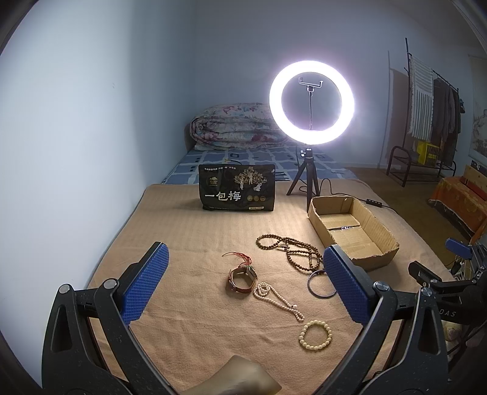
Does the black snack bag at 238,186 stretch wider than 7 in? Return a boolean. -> false
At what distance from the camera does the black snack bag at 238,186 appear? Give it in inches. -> 22.8 in
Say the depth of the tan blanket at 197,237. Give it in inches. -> 19.0 in
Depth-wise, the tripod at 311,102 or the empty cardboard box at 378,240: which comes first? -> the empty cardboard box
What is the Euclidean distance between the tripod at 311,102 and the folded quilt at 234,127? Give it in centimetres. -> 83.3 cm
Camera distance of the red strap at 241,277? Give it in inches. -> 14.5 in
